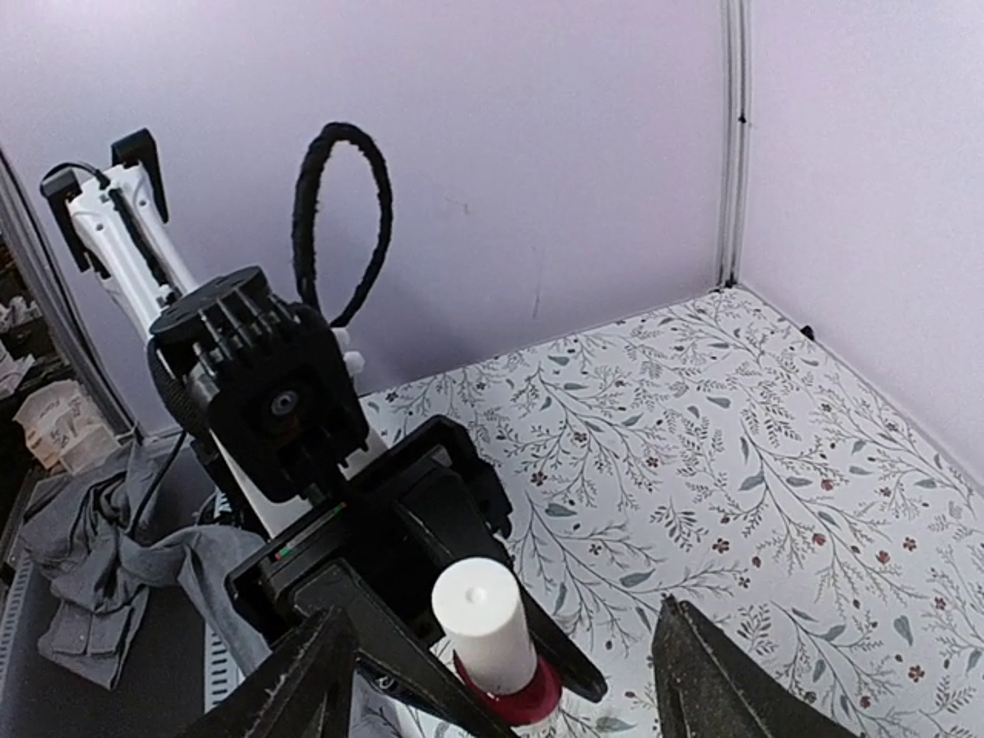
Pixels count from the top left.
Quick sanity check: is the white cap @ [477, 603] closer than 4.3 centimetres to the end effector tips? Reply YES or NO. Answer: YES.
